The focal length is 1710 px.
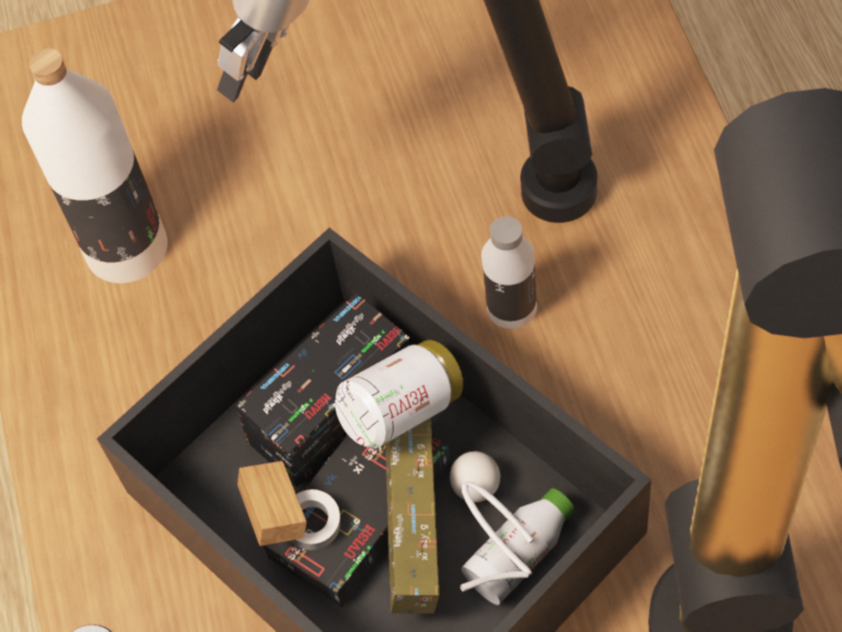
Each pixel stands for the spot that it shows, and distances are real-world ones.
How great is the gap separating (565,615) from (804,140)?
721 millimetres

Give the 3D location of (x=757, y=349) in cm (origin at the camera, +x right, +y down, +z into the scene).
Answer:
(20.4, 2.0, 103.8)

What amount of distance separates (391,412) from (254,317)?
0.194m

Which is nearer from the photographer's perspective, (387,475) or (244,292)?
(387,475)

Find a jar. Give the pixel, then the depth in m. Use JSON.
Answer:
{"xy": [398, 393], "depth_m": 1.511}

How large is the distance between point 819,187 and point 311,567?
2.548 ft

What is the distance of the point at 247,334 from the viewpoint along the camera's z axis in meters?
1.631

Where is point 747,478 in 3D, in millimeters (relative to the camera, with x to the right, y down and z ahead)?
(226, 112, 1184)

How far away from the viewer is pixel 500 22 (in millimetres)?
1514

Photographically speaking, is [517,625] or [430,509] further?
[430,509]

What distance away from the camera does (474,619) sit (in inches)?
61.45

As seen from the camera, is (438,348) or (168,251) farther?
(168,251)

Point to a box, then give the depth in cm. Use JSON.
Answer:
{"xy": [412, 521], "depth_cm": 152.7}

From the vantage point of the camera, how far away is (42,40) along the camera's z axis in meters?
1.951

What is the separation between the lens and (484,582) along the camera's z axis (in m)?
1.509

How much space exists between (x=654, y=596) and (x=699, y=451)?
0.169m

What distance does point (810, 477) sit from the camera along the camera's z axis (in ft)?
5.269

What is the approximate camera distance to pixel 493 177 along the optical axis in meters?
1.805

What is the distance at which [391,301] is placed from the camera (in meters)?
1.634
